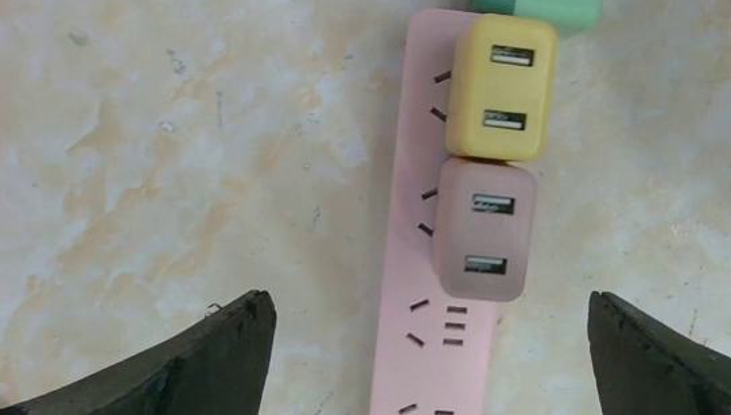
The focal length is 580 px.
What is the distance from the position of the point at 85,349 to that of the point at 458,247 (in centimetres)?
17.8

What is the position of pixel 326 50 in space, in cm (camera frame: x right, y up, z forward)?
(-1.5, 6.2, 23.6)

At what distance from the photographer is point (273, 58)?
0.238 m

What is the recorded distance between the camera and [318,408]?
0.835 feet

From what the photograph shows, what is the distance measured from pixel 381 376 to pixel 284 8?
148mm

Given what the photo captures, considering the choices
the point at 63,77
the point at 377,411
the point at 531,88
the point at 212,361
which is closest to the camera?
the point at 212,361

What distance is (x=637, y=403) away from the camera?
4.19 inches

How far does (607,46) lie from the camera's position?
22.8 cm

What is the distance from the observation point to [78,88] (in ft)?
0.804

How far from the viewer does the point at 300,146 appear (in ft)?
0.793

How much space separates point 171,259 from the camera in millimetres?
251

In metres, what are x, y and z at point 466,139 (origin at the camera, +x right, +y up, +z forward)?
(0.029, 0.019, 0.165)

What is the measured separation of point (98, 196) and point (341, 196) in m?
0.099

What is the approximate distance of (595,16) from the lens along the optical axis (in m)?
0.205

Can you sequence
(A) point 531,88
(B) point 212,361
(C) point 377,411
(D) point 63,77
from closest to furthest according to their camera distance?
(B) point 212,361
(A) point 531,88
(C) point 377,411
(D) point 63,77

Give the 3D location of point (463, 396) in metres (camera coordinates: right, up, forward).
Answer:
(0.038, -0.073, 0.220)

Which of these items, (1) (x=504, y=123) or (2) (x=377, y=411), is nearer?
(1) (x=504, y=123)

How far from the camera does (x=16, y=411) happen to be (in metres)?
0.085

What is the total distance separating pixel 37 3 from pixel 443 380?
0.705 feet

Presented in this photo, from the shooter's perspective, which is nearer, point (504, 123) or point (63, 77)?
point (504, 123)

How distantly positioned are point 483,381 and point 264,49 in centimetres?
15.6

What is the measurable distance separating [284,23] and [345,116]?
0.043m

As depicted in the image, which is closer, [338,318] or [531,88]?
[531,88]
